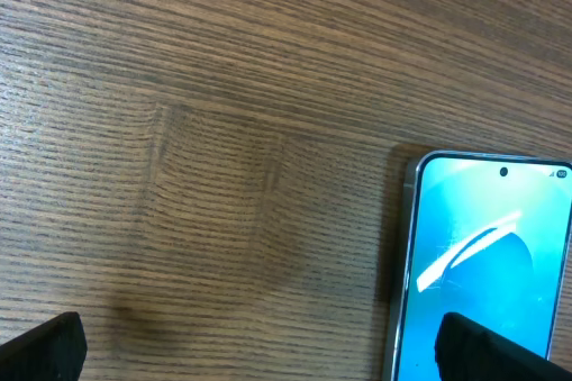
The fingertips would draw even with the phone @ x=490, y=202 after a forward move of 0.048 metres.
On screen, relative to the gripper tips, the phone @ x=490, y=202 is higher.
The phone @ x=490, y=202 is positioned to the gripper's right.
